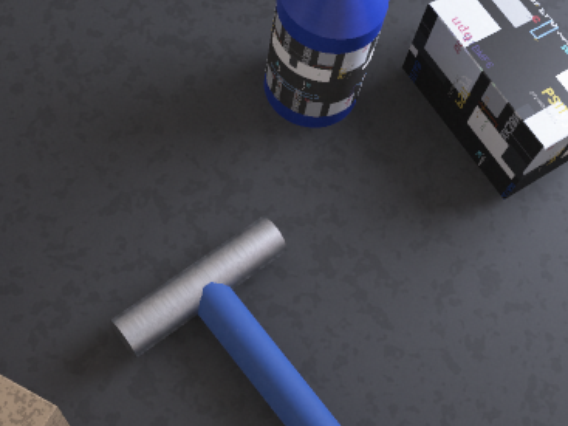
Measured from the camera, the bottle at pixel (325,27) is 484 millimeters away.
Measured from the camera, the spot at (293,62) is 522 millimeters away.
Measured from the camera, the box at pixel (506,81) is 523 millimeters away.
Measured from the camera, the spot at (457,92) is 560 millimeters away.
